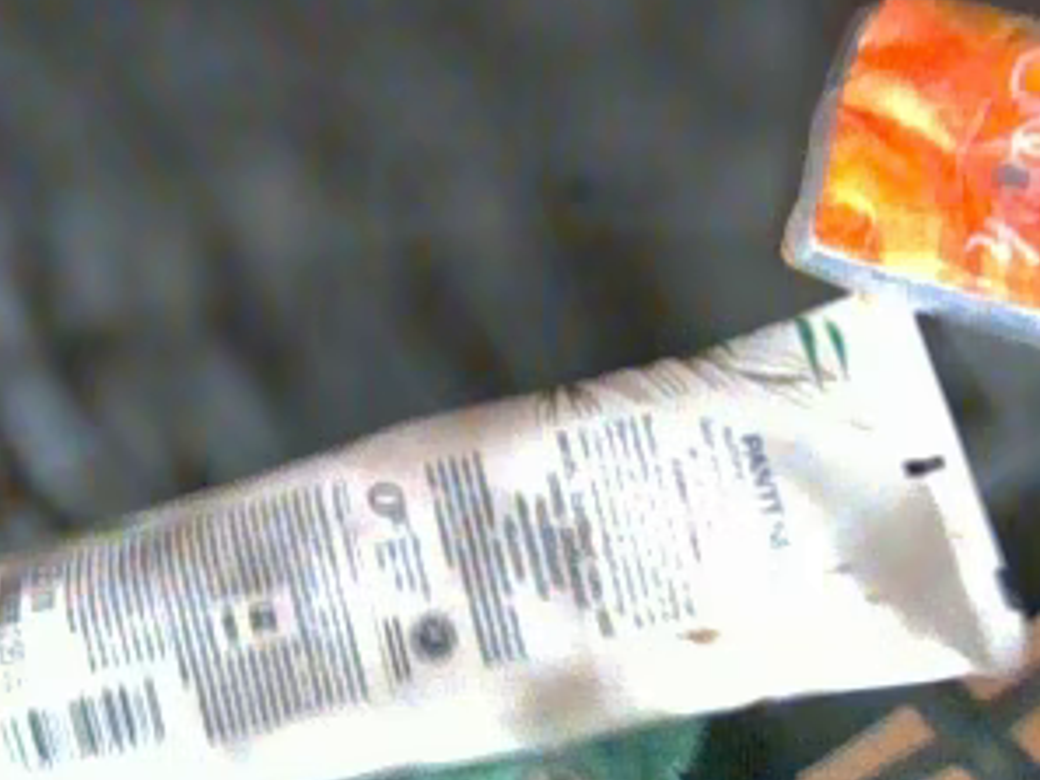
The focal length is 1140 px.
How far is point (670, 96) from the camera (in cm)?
22.3
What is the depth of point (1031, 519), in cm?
22.7
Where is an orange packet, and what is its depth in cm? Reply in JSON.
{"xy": [1027, 155], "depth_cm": 19.7}
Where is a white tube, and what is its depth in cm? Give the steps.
Position in the image: (677, 540)
Endpoints: (427, 419), (486, 757)
Size in the image = √((486 − 427)² + (757 − 419)²) = 343 px
Physical size ≈ 6.0 cm
Distance from the camera = focal length × physical size ÷ size in the image = 1140 × 6.0 ÷ 343 = 19.9 cm
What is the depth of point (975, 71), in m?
0.198
